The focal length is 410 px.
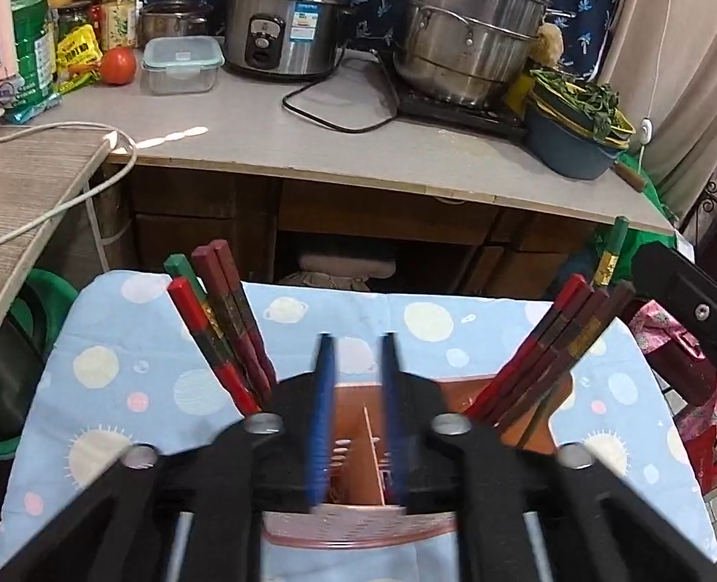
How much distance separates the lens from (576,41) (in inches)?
32.07

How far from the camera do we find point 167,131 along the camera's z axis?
20.69 inches

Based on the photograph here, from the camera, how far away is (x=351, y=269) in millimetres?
1130

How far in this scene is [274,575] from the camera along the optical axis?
0.778 feet

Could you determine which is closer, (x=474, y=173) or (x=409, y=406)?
(x=409, y=406)

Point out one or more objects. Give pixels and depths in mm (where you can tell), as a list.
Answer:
- pink perforated utensil holder [357,472]
- counter [357,140]: 612 mm
- rice cooker [283,13]: 603 mm
- steel steamer pot [470,20]: 565 mm
- blue dotted cloth [124,392]: 306 mm

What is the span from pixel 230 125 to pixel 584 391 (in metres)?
0.603

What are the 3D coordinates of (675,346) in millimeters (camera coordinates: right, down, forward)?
(846, 181, 855)

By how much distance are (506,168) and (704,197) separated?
0.970 m

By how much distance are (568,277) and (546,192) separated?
453 millimetres

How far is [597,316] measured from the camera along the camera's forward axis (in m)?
0.173

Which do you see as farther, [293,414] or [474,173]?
[474,173]

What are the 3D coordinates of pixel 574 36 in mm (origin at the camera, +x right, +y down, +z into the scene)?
(575, -646, 811)

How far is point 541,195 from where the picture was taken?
2.063 ft

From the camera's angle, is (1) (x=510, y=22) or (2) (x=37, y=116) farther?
(1) (x=510, y=22)

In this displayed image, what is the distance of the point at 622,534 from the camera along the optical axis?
0.054 metres

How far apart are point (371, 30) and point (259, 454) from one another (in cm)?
110.2

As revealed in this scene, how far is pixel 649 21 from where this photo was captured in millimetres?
700
